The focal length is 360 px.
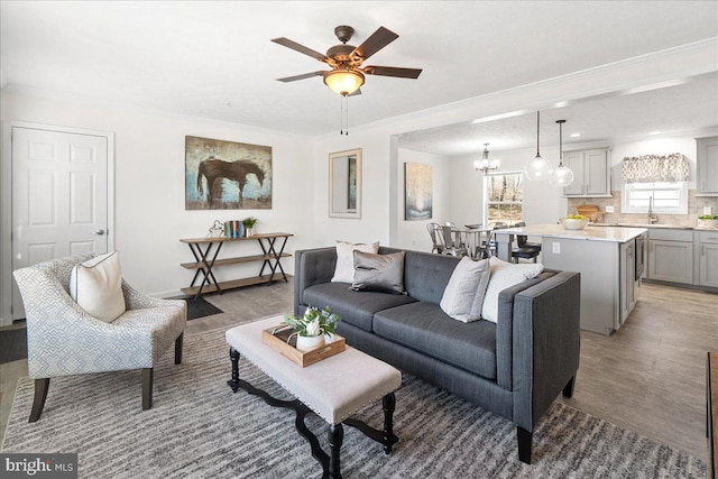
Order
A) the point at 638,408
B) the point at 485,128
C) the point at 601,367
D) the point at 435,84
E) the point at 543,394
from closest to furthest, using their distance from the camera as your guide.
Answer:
the point at 543,394
the point at 638,408
the point at 601,367
the point at 435,84
the point at 485,128

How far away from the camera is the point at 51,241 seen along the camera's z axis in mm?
4125

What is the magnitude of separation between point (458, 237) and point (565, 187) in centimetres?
233

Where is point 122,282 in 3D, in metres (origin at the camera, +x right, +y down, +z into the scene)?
(-1.84, 0.33, 2.84)

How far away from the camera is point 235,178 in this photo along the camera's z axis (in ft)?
18.3

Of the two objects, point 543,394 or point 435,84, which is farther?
point 435,84

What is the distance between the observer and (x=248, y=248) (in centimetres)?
581

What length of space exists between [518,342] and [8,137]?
5.12 metres

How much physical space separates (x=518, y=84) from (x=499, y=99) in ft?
1.03

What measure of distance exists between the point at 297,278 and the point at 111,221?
2.69m

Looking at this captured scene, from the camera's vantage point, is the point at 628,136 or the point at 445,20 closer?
the point at 445,20

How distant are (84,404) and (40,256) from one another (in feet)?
8.77

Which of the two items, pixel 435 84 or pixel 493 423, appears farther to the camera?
pixel 435 84

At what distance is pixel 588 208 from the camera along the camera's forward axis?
6812 millimetres

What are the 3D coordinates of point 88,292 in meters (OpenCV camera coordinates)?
(-1.75, 0.34, 2.36)

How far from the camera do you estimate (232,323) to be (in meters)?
3.91

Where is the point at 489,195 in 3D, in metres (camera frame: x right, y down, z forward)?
(3.05, -1.02, 8.52)

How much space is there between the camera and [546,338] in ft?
6.31

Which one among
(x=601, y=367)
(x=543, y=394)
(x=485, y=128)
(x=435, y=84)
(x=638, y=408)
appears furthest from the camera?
(x=485, y=128)

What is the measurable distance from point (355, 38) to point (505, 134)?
4315 millimetres

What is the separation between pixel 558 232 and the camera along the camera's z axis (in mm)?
4156

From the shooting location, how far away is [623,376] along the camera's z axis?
270 centimetres

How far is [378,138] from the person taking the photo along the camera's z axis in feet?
17.8
